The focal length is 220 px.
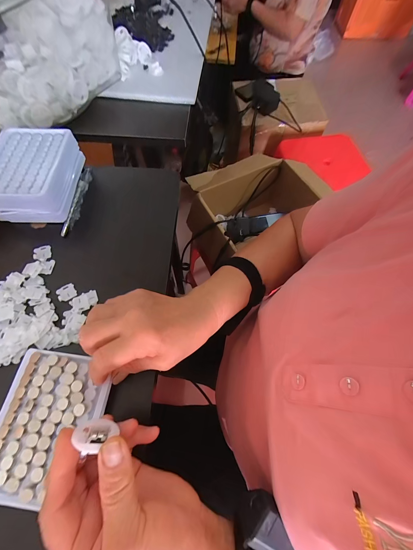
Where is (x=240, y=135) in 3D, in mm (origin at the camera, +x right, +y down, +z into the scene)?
(138, -557, 975)

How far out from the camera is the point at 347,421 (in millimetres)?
148

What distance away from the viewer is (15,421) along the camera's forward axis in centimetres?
20.5

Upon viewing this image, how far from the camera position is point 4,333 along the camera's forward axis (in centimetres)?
25.3

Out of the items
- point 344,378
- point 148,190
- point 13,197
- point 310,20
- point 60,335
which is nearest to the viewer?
point 344,378

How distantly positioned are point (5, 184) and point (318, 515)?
46.8 cm

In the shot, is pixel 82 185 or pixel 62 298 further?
pixel 82 185

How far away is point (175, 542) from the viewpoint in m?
0.133

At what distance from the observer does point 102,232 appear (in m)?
0.479

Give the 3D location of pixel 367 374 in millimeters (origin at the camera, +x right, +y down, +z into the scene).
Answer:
(115, 73, 152)

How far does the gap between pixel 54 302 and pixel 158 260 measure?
28.1 centimetres

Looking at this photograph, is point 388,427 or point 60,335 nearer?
point 388,427

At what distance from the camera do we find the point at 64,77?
38.8 centimetres

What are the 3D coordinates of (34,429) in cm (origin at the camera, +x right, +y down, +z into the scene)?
(-16.6, 15.1, 20.1)

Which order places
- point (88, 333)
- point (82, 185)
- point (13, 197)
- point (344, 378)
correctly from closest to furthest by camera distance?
point (344, 378)
point (88, 333)
point (13, 197)
point (82, 185)

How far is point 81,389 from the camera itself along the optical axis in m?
0.218

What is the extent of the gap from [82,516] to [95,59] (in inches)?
23.27

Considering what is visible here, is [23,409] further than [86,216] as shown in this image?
No

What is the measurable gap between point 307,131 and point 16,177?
1.045m

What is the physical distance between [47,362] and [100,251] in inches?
12.27

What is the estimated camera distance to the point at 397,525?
0.110m

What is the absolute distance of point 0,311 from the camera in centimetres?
26.5

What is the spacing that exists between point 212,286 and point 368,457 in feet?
0.636
